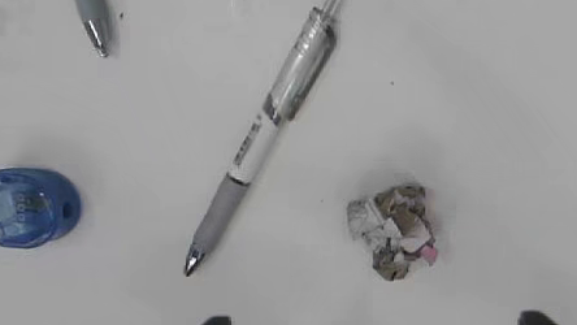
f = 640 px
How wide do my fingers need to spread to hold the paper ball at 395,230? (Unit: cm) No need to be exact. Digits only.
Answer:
3
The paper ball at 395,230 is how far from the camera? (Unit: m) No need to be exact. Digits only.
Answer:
0.27
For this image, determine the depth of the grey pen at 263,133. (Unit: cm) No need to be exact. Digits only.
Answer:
29
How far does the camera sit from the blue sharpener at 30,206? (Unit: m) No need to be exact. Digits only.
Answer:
0.30
